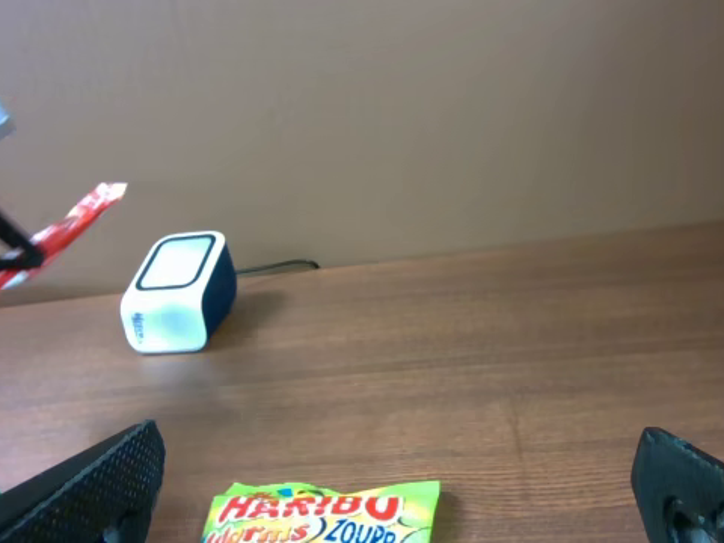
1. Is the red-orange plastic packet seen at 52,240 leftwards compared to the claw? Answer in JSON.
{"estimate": true}
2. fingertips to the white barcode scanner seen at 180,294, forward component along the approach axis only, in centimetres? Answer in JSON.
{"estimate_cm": 35.4}
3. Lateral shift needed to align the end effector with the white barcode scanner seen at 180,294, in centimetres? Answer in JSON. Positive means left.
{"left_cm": 21.8}
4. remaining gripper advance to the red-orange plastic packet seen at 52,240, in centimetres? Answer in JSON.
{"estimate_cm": 31.0}
